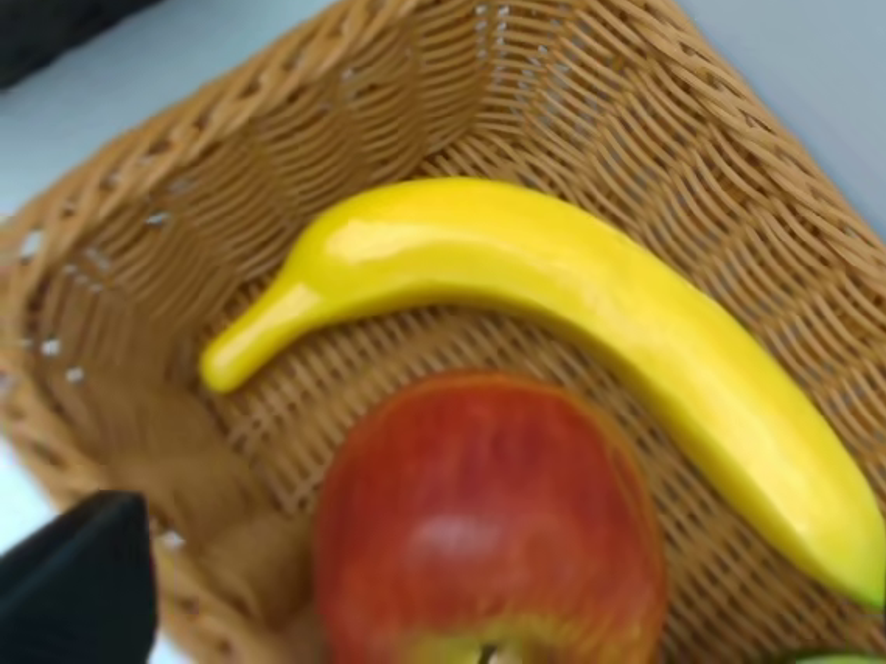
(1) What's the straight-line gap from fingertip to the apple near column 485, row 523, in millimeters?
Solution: The fingertips are 56 mm from the apple near column 485, row 523.
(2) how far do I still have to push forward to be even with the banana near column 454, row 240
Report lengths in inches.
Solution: About 5.0 in, forward only.
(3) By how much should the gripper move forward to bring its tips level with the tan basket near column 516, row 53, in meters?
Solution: That'd be 0.177 m.
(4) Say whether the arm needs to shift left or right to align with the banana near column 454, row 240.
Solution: I'm going with left.
